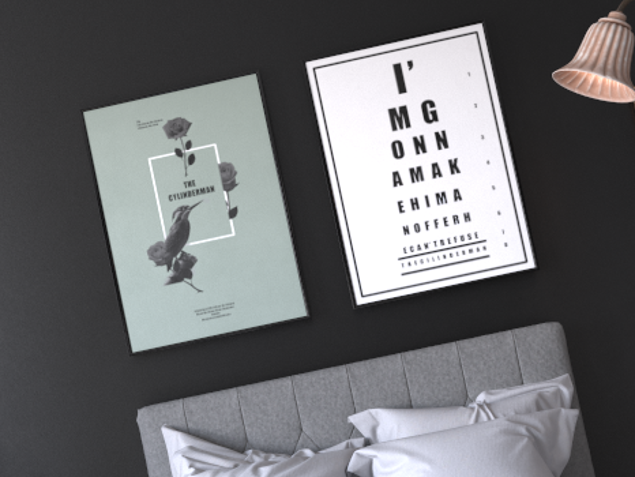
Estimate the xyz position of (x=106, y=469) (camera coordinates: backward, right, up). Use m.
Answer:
(-5.08, -0.90, -0.99)

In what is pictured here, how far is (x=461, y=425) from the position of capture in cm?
469

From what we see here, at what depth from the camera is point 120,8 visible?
526 cm

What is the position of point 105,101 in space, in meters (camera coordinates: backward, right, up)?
(-5.22, -0.91, 0.59)

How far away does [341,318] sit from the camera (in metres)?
5.12

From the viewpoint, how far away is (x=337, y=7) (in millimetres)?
5236

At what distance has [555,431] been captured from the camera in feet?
14.9

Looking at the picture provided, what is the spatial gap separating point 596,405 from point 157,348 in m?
1.86

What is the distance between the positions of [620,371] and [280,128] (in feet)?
5.77

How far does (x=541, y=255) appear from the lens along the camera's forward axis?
202 inches

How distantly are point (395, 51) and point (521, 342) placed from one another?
4.36ft

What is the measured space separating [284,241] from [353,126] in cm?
57

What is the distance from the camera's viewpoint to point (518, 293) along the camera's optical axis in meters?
5.11

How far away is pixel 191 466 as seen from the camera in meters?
4.65

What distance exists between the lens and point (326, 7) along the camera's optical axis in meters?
5.24

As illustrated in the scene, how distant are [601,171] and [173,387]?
2.02 metres

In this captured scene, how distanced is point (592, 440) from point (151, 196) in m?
2.11

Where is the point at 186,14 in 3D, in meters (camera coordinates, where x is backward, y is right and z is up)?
(-5.25, -0.57, 0.96)
